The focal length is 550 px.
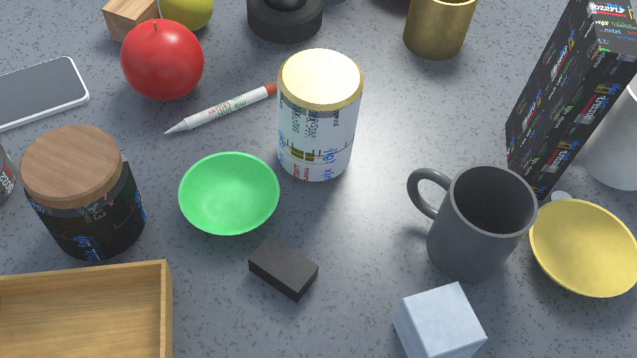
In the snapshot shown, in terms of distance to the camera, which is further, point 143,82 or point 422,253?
point 143,82

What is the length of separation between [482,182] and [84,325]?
0.348 m

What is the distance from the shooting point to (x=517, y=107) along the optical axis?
56.1 cm

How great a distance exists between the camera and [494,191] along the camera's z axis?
0.478 meters

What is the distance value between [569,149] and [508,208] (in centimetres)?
7.3

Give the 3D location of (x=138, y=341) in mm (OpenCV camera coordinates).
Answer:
(-142, 128, 435)

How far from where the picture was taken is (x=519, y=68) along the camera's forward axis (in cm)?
64.9

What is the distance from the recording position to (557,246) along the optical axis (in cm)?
50.7

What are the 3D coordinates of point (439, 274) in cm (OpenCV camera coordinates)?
(10.7, 8.5, 48.8)

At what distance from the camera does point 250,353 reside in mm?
438

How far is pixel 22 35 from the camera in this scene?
0.628m

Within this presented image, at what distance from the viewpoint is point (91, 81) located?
594 millimetres

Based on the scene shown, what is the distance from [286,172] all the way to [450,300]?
0.204 meters

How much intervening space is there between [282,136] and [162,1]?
0.239m

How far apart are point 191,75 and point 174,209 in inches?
5.43

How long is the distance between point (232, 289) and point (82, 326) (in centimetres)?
12.1

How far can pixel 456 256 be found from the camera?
45.7 cm

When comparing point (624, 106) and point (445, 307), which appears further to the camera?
point (624, 106)

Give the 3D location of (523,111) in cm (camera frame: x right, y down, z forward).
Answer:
(20.1, -6.6, 53.9)

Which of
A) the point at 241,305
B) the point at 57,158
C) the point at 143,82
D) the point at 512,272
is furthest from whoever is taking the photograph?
the point at 143,82

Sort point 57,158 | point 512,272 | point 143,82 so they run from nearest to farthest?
point 57,158
point 512,272
point 143,82

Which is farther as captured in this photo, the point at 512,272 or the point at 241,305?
the point at 512,272

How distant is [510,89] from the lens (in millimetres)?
627
